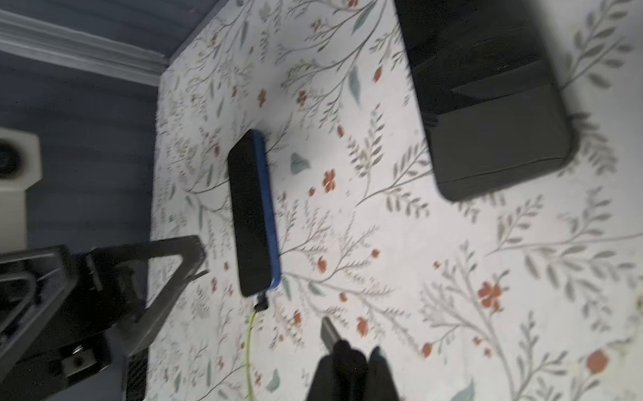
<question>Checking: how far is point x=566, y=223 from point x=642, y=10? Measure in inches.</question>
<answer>3.3 in</answer>
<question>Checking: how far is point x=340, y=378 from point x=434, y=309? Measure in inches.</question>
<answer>5.2 in</answer>
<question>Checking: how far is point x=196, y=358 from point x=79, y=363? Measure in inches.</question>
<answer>10.5 in</answer>
